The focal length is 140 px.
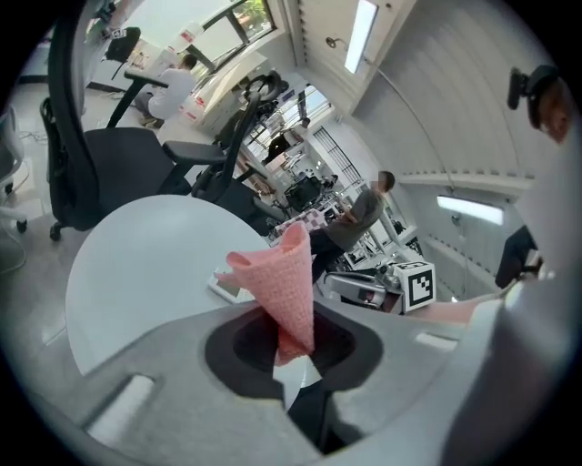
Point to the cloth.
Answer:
(284,282)

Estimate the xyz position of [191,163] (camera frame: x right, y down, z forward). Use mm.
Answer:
(-273, -186, 310)

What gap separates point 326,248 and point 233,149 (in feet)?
4.303

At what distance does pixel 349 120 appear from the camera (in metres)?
2.368

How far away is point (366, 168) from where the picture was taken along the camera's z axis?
175.62 inches

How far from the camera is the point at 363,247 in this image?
3232mm

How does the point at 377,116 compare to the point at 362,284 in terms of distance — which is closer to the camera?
the point at 362,284

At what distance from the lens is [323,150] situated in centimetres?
473.5

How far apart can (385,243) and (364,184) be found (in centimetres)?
170.3

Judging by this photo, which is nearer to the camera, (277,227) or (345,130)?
(277,227)

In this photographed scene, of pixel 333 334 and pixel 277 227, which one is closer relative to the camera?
pixel 333 334

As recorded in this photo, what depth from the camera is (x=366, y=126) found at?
2275 mm

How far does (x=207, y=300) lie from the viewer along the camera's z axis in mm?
203

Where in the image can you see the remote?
(225,284)

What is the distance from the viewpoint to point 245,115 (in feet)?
1.409

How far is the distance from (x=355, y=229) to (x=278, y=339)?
1494mm

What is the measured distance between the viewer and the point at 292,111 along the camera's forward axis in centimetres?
413.6

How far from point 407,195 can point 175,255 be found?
3.860 m

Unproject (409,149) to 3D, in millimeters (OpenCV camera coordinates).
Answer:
(2146, -1463, 1802)
